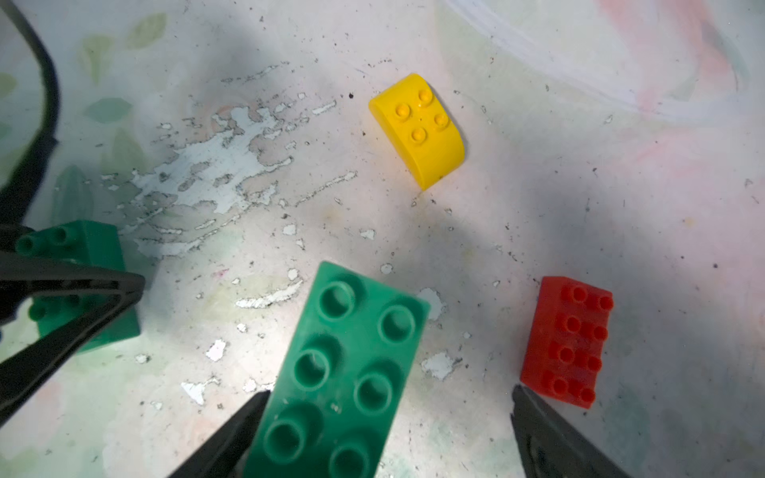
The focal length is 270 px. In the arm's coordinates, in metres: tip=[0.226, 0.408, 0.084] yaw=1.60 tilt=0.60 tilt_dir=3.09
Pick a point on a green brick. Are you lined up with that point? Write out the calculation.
Green brick: at (333, 402)
Spot straight below the gripper: (387, 400)
Error right in the picture ≈ -0.015 m
Error up in the picture ≈ 0.010 m
Picture right, in the arm's axes = (cos(yaw), sin(yaw)) = (cos(1.60), sin(1.60)) = (-0.029, 1.000)
Picture up, in the arm's axes = (-sin(yaw), cos(yaw)) = (-1.000, -0.029)
Move = error right × picture right + error up × picture up = -0.015 × (-0.029, 1.000) + 0.010 × (-1.000, -0.029) = (-0.010, -0.015) m
Goal = tip + move = (0.226, 0.408) + (-0.010, -0.015) = (0.216, 0.393) m
Distance to move = √((-0.010)² + (-0.015)²) = 0.018 m
Lined up (within 0.02 m)? 0.018 < 0.02, so yes
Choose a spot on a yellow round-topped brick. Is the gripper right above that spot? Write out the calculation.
Yellow round-topped brick: at (418, 126)
Spot straight below the gripper: (387, 400)
Error right in the picture ≈ 0.021 m
Error up in the picture ≈ 0.124 m
Picture right, in the arm's axes = (cos(yaw), sin(yaw)) = (cos(1.60), sin(1.60)) = (-0.029, 1.000)
Picture up, in the arm's axes = (-sin(yaw), cos(yaw)) = (-1.000, -0.029)
Move = error right × picture right + error up × picture up = 0.021 × (-0.029, 1.000) + 0.124 × (-1.000, -0.029) = (-0.125, 0.017) m
Goal = tip + move = (0.226, 0.408) + (-0.125, 0.017) = (0.101, 0.425) m
Distance to move = √((-0.125)² + 0.017²) = 0.126 m
Lined up (within 0.02 m)? 0.126 ≥ 0.02, so no
